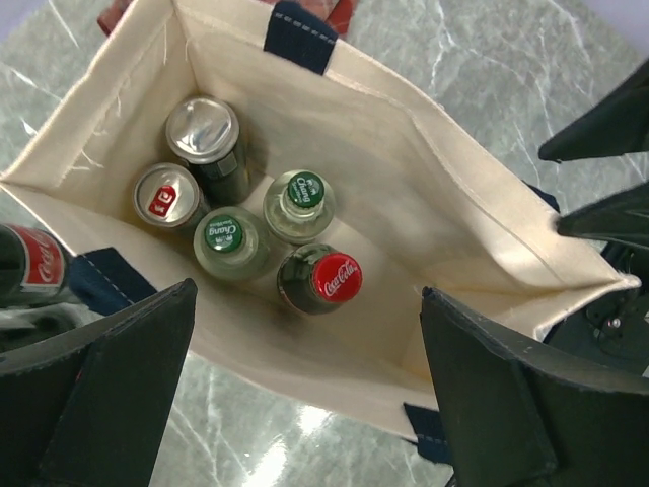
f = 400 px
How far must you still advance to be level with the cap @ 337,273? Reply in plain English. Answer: The gripper's remaining advance to be level with the cap @ 337,273 is 0.042 meters.
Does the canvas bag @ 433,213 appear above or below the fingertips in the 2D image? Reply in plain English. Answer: In the 2D image, the canvas bag @ 433,213 is above the fingertips.
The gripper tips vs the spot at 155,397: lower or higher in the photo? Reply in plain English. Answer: The gripper tips are higher in the photo.
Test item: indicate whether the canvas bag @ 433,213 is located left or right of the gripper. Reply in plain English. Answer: The side of the gripper that the canvas bag @ 433,213 is on is the right.
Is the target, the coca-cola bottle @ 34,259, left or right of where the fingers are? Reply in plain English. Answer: Horizontally, the coca-cola bottle @ 34,259 is offset from the gripper to the left.
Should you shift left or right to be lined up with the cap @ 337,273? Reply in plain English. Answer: From the hand's current position, the cap @ 337,273 is to the right.
